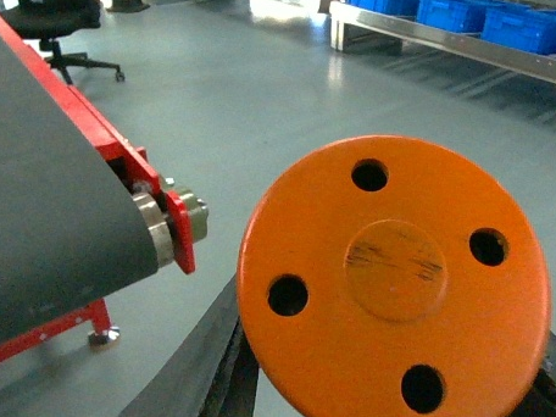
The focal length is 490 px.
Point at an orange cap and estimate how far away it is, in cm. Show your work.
Location: (394, 283)
Edges: (238, 292), (549, 292)
Apparent size = 549 − 238 = 311 px
Real size ≈ 4.3 cm
Distance = focal length × real size / apparent size = 490 × 4.3 / 311 = 6.8 cm
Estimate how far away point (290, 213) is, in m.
0.070
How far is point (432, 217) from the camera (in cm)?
6.9
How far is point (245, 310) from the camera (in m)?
0.067
